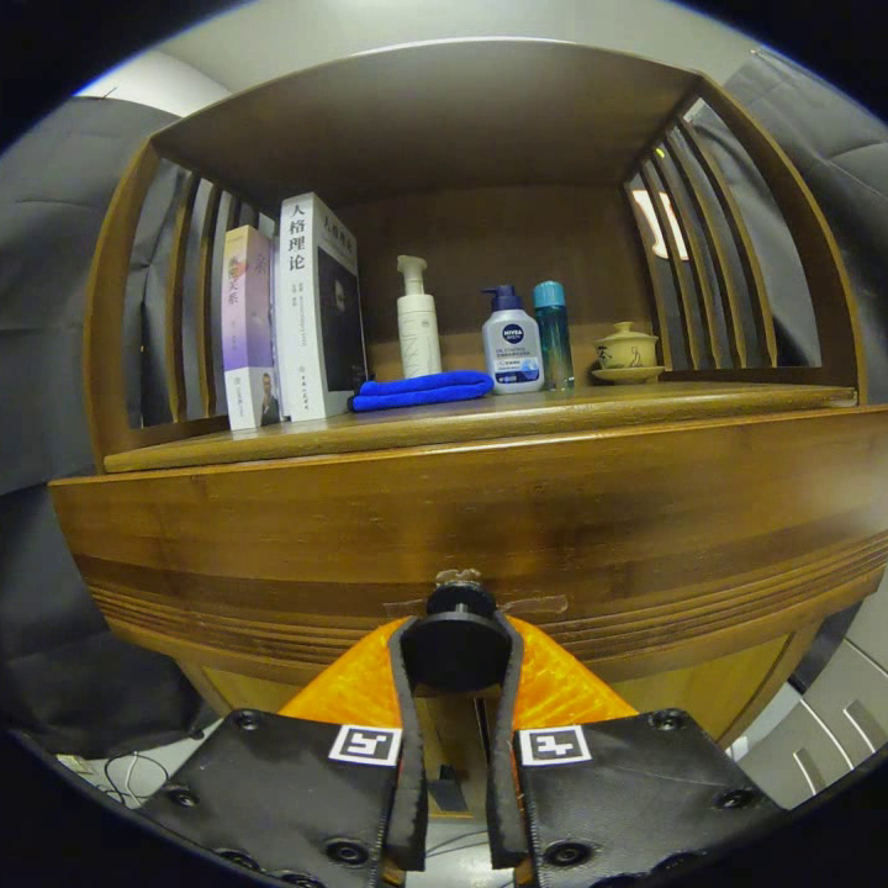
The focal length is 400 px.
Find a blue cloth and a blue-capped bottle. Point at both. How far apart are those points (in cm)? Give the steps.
Blue cloth: at (464, 384), depth ~ 38.6 cm
Blue-capped bottle: at (546, 294), depth ~ 41.0 cm
Offset in the image plane ~ 15.7 cm
Depth offset = 41.0 - 38.6 = 2.4 cm
Distance = sqrt(offset in the image plane**2 + depth offset**2) = sqrt(15.7**2 + 2.4**2) = 15.9 cm
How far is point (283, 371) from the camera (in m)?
0.369
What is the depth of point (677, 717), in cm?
6.4
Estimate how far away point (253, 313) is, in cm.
32.7
